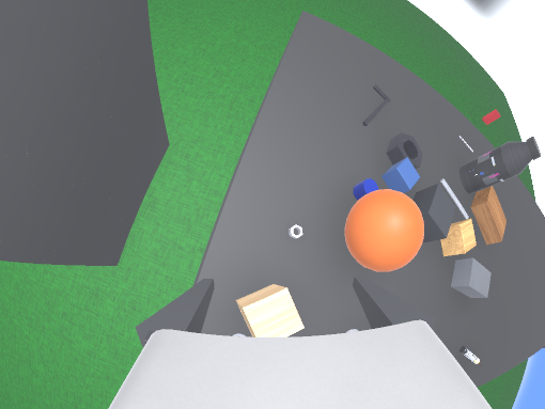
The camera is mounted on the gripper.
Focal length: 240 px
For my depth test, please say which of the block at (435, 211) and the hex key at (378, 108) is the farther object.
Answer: The hex key.
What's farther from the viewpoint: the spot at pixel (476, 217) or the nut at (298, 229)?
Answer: The spot at pixel (476, 217).
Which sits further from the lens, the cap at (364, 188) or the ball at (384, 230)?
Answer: The cap.
